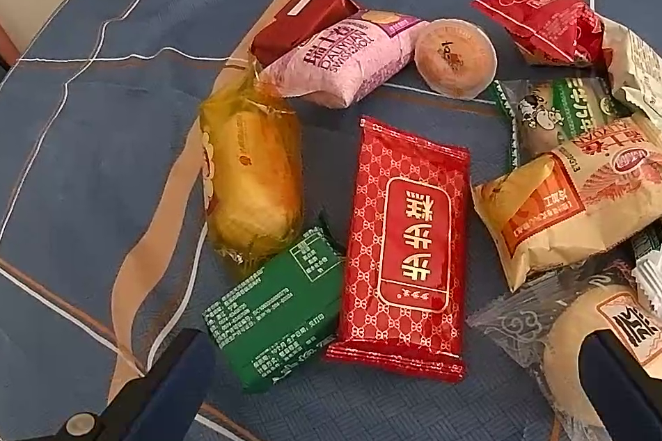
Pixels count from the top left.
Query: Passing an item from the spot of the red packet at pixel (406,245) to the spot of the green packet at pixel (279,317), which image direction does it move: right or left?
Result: Left.
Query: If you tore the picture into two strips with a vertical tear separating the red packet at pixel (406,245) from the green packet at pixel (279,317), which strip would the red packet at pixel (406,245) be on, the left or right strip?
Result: Right.
